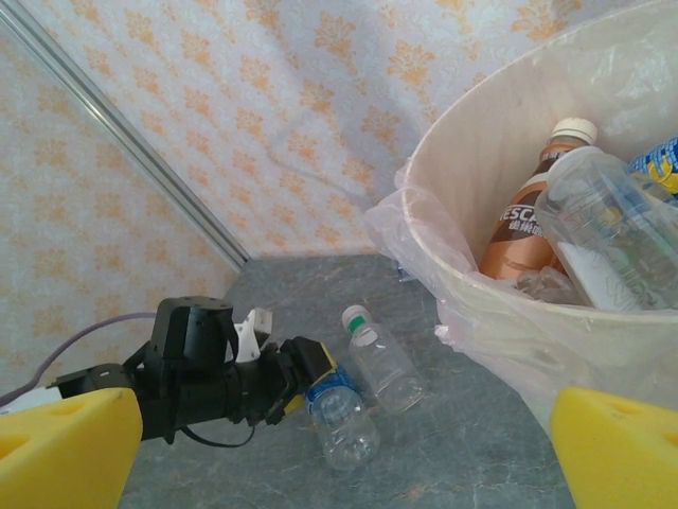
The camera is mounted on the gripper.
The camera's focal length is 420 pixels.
If the brown bottle at (519, 248) were pushed directly away from the white-capped bottle at (392, 376), would it move to the left or right in the image? right
If the brown bottle at (519, 248) gets towed away from the middle of the image, which side goes last, right or left? left
Using top-left origin pixel coordinates, which of the white-capped bottle at (392, 376) or the brown bottle at (519, 248) has the maximum vertical coordinate? the white-capped bottle
